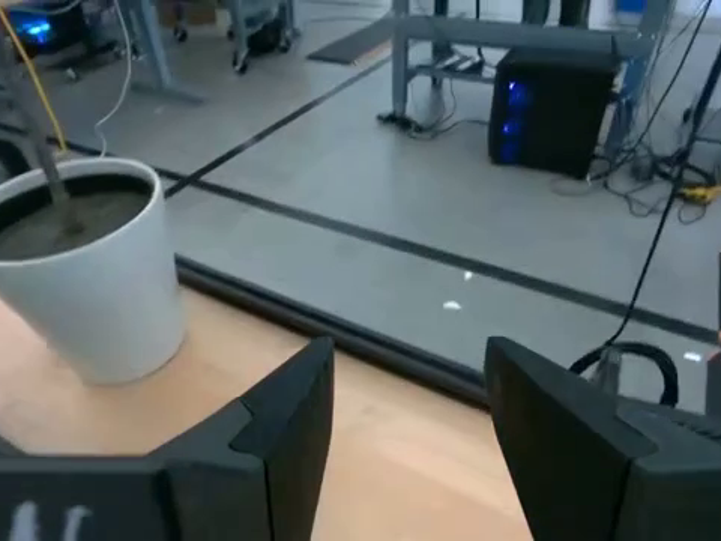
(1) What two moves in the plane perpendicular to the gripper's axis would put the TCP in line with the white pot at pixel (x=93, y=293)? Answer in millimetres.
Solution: left by 179; down by 62
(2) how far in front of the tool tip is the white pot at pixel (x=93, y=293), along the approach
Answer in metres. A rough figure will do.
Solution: 0.18
